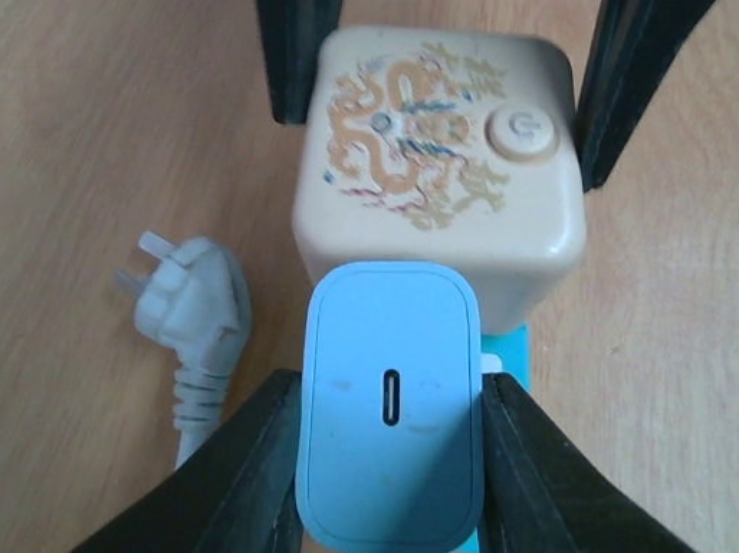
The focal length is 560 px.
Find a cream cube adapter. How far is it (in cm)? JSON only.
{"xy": [440, 158], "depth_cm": 10.9}
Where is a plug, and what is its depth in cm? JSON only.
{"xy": [194, 300], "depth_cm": 16.3}
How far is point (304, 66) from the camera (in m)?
0.118
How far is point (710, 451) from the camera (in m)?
0.171
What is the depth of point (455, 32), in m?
0.123
